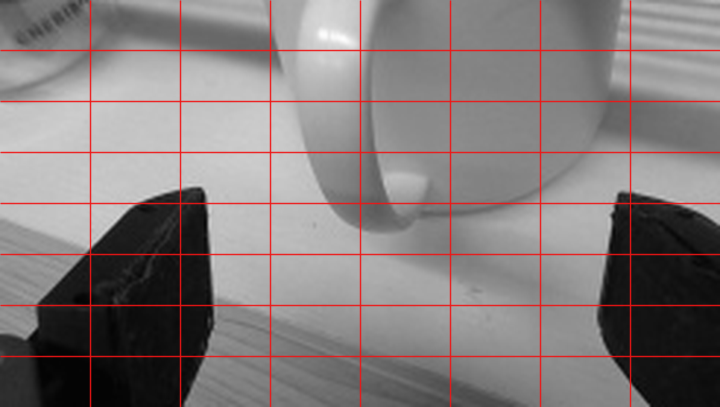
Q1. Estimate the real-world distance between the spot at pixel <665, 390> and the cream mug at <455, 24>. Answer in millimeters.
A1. 70 mm

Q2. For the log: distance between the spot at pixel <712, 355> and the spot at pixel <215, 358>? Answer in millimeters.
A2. 126 mm

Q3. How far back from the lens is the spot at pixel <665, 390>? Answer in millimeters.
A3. 85 mm

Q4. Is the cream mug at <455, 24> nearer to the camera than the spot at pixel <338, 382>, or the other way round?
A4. The cream mug at <455, 24>

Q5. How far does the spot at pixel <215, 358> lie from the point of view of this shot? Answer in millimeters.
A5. 169 mm

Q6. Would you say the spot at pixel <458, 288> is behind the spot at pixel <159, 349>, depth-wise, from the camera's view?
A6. Yes

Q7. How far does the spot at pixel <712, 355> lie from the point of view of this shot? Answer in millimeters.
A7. 76 mm

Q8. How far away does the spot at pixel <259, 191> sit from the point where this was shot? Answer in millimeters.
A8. 181 mm

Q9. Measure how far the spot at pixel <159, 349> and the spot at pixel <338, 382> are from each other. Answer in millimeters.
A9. 87 mm

